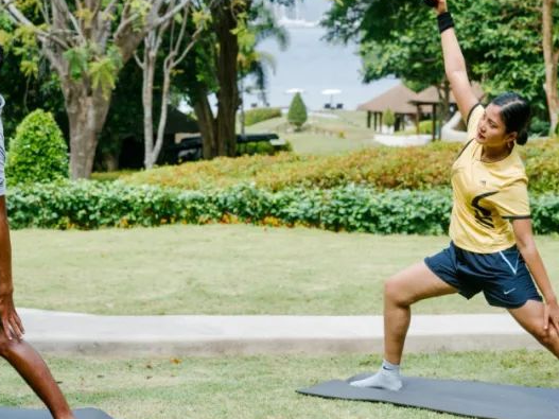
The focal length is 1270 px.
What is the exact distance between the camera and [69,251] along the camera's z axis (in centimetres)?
1377

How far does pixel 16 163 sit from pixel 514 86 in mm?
14091

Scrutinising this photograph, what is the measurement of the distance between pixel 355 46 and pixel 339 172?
90.1ft

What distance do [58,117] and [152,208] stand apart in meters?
16.1

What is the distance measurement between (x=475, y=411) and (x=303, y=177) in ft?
35.0

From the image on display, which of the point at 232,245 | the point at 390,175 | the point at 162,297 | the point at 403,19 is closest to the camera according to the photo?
the point at 162,297

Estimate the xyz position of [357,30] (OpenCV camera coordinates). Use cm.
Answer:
(216, -493, 3497)

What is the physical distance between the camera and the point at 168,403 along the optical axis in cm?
680

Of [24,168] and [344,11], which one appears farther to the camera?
[344,11]

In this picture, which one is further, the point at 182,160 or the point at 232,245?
the point at 182,160

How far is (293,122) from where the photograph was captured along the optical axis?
71408mm

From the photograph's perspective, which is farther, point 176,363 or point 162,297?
point 162,297

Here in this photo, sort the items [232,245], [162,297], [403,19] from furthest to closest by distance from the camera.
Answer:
[403,19] > [232,245] > [162,297]

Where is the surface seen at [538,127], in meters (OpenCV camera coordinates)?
(5.84, -1.85, 28.88)

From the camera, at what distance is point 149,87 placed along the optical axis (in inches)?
1049

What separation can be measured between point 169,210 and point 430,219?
135 inches

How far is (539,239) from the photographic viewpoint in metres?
14.8

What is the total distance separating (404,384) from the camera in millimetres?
7339

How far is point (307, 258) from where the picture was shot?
1303 cm

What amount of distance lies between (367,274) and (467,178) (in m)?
5.45

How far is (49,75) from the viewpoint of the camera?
2914 cm

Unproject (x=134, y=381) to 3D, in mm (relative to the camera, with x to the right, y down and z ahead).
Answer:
(-862, 1018, 7582)

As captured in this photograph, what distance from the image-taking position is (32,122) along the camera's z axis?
1878cm
